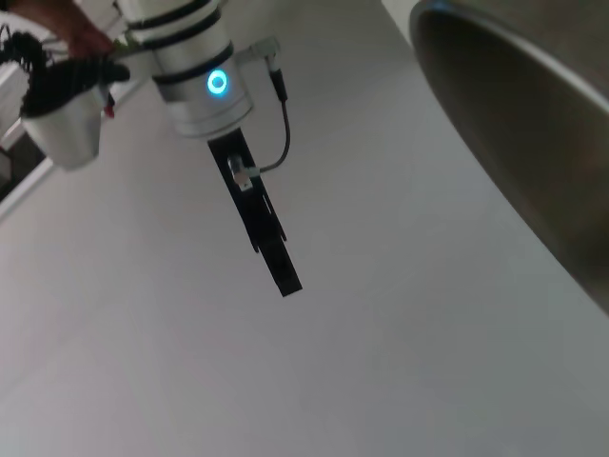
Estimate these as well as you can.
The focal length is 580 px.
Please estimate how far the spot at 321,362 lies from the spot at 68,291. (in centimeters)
40.3 centimetres

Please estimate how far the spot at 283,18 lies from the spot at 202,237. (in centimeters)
32.7 centimetres

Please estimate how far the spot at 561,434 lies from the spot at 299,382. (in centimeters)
25.7 centimetres

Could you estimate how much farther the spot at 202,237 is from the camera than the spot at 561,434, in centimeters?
24.7 centimetres

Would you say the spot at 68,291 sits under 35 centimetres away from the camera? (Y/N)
N

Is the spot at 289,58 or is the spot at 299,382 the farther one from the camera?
the spot at 289,58

